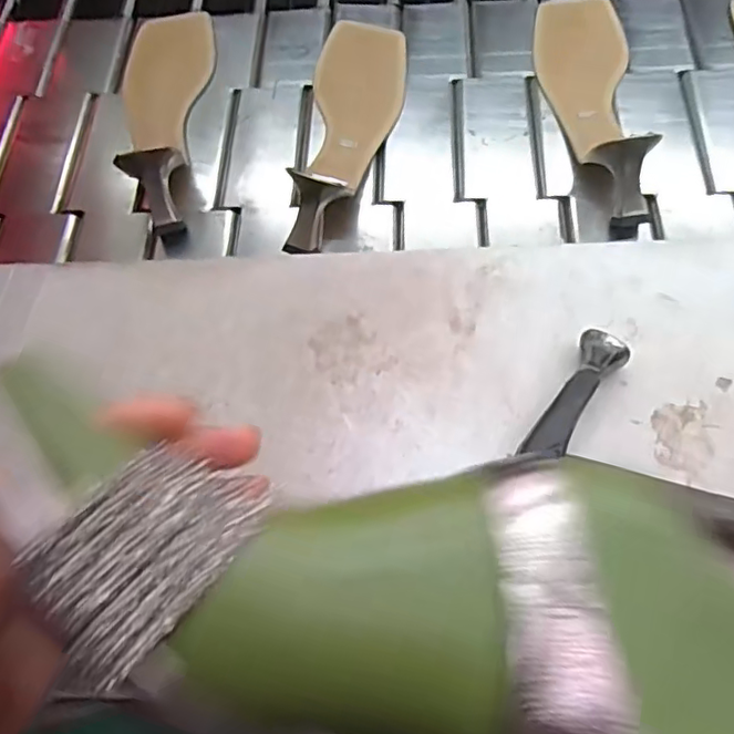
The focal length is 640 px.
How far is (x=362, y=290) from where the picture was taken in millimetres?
405

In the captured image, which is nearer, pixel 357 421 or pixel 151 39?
pixel 357 421

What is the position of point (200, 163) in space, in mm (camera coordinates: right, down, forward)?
(-138, -170, 518)

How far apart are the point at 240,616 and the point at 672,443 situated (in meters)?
0.292

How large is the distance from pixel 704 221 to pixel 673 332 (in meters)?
0.138

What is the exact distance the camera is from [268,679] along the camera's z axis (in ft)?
0.474

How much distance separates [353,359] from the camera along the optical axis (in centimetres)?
39.1

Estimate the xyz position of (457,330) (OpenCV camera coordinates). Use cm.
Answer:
(5.5, -2.4, 39.1)

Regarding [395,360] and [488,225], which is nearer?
[395,360]

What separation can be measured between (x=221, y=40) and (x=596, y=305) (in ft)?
1.366

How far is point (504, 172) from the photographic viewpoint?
49.0cm

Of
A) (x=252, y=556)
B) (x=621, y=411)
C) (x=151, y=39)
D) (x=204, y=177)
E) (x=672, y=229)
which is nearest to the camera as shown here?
(x=252, y=556)

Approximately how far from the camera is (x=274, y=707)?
145 millimetres

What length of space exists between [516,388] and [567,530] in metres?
0.214

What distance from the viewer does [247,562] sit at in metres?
0.144

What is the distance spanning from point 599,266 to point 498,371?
9.6 centimetres

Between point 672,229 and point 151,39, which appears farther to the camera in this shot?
point 151,39

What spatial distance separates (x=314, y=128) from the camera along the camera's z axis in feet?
1.698

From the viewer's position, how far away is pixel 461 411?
375 millimetres

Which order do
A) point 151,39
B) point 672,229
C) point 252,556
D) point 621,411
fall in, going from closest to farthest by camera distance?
1. point 252,556
2. point 621,411
3. point 672,229
4. point 151,39

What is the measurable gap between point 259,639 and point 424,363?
256 mm

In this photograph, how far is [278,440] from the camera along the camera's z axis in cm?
38.0

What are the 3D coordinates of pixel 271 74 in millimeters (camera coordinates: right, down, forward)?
(-85, -260, 544)
